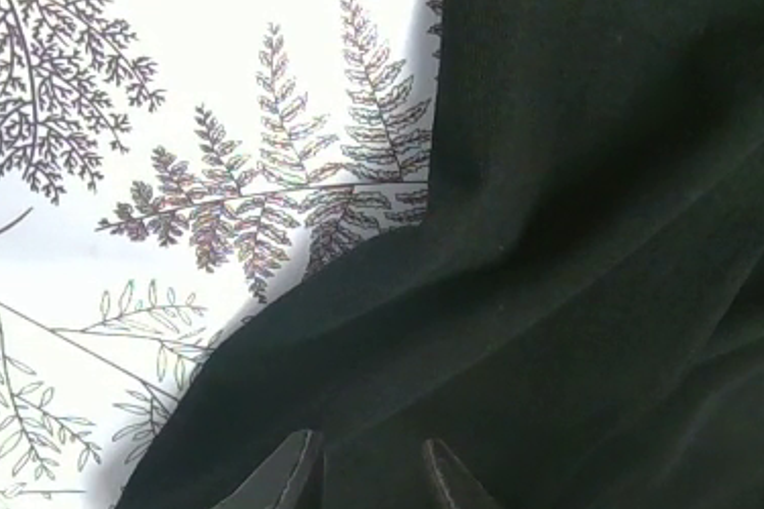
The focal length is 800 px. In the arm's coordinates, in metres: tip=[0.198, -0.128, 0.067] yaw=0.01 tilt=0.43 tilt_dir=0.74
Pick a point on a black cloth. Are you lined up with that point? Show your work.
Black cloth: pixel (712, 341)
Where the gripper would land: (301, 325)
Gap right in the picture ≈ 0.117 m
Gap up in the picture ≈ -0.023 m
Picture right, in the arm's axes = (cos(yaw), sin(yaw)) = (cos(0.01), sin(0.01)) = (1.000, 0.010)
Picture up, in the arm's axes = (-sin(yaw), cos(yaw)) = (-0.010, 1.000)
Move = gap right × picture right + gap up × picture up = 0.117 × (1.000, 0.010) + (-0.023) × (-0.010, 1.000) = (0.117, -0.022) m
Target = tip + move = (0.198, -0.128) + (0.117, -0.022) = (0.315, -0.150) m
Distance to move = √(0.117² + (-0.022)²) = 0.119 m
Lined up (within 0.02 m)? 0.119 ≥ 0.02, so no
